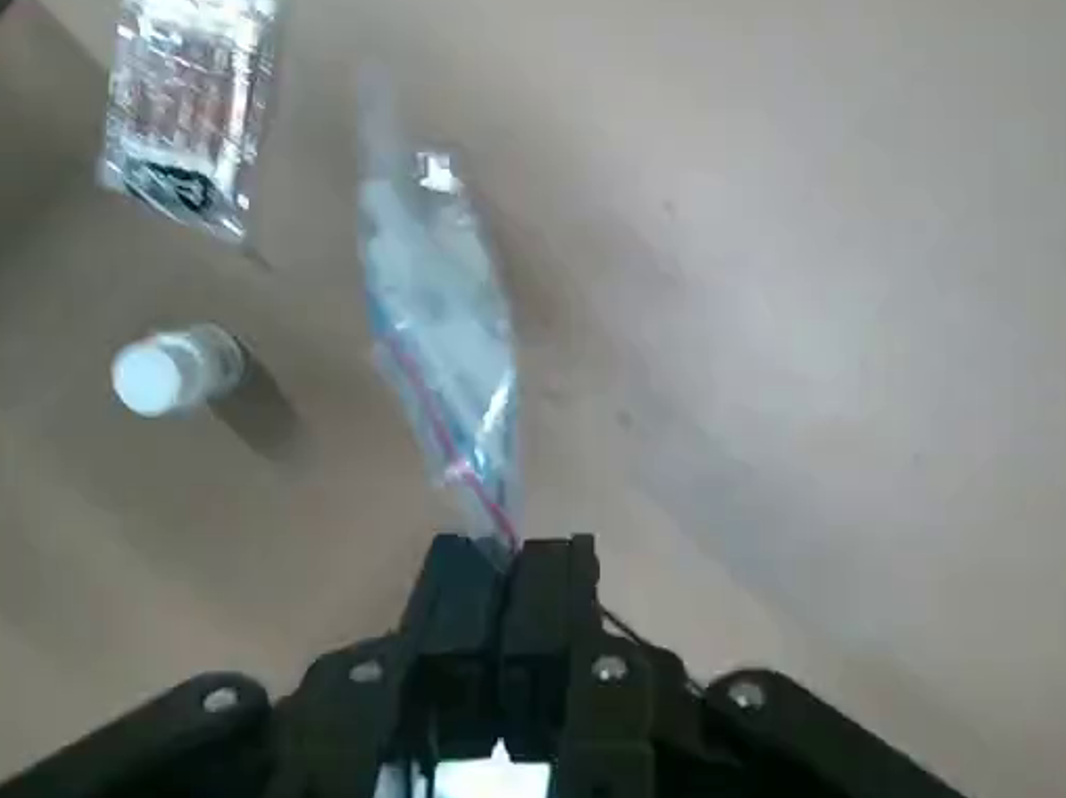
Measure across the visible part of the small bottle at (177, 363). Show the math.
Real size ~ 3.4 cm
Opposite edges: (172, 332), (187, 410)
Size in the image = sqrt((187 - 172)**2 + (410 - 332)**2) = 79 px
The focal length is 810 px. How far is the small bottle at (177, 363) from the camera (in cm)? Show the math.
Distance = focal length * real size / size in the image = 810 * 3.4 / 79 = 34.9 cm
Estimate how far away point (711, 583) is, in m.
0.39
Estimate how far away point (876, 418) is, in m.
0.38
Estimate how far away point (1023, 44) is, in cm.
35.8
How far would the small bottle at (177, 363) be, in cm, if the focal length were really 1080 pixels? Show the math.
Distance = focal length * real size / size in the image = 1080 * 3.4 / 79 = 46.5 cm
